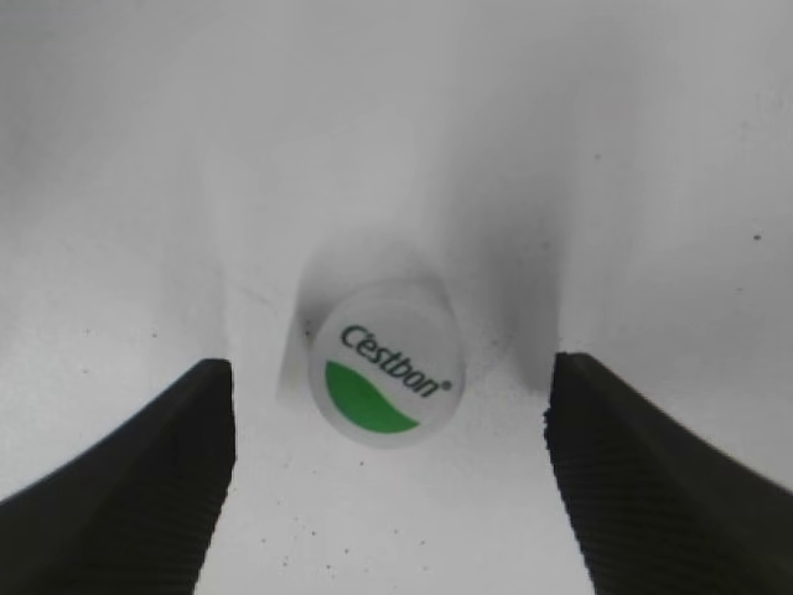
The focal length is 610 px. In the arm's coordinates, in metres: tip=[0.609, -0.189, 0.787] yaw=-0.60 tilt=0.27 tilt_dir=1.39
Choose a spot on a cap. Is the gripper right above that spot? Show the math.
Cap: at (387, 362)
Spot straight below the gripper: (393, 402)
Gap right in the image ~ 0.000 m
Gap up in the image ~ 0.011 m
Image right, in the arm's axes = (cos(yaw), sin(yaw)) = (cos(-0.60), sin(-0.60)) = (0.825, -0.565)
Image up, in the arm's axes = (-sin(yaw), cos(yaw)) = (0.565, 0.825)
Move = gap right * image right + gap up * image up = 0.000 * (0.825, -0.565) + 0.011 * (0.565, 0.825) = (0.006, 0.009) m
Goal = tip + move = (0.609, -0.189) + (0.006, 0.009) = (0.615, -0.180) m
Distance to move = sqrt(0.006**2 + 0.009**2) = 0.011 m
Lined up (within 0.02 m)? 0.011 < 0.02, so yes
